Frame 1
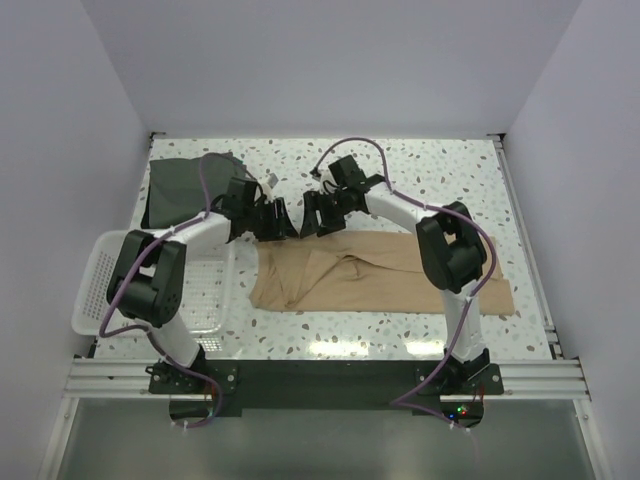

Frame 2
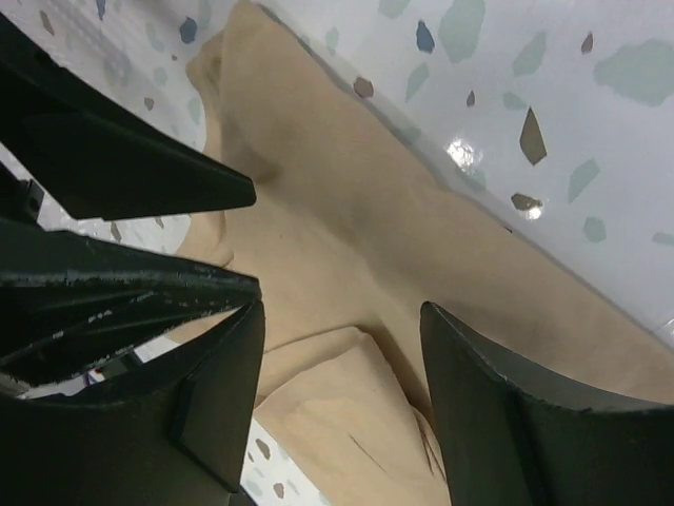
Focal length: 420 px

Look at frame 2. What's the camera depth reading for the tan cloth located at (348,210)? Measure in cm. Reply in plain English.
From where the picture was taken, the tan cloth located at (348,210) is about 17.2 centimetres away.

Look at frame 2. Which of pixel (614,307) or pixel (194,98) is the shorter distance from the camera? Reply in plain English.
Comparing pixel (614,307) with pixel (194,98), the nearer to the camera is pixel (614,307).

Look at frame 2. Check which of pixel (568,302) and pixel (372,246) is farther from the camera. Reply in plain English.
Comparing pixel (568,302) with pixel (372,246), the object at greater depth is pixel (372,246).

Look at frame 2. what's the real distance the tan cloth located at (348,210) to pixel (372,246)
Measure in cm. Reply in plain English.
distance from the tan cloth located at (348,210) to pixel (372,246) is roughly 1.8 centimetres

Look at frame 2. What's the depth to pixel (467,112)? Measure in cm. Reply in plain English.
The photo places pixel (467,112) at a depth of 15.1 centimetres.

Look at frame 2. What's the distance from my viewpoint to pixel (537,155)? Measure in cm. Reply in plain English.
Pixel (537,155) lies at roughly 14.2 centimetres from the camera.

